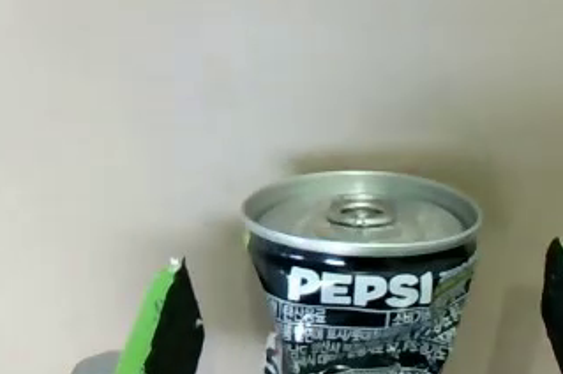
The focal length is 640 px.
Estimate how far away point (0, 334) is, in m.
0.186
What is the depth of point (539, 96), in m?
0.157
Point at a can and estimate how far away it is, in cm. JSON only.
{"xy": [360, 341], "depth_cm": 12.7}
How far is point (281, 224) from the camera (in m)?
0.129
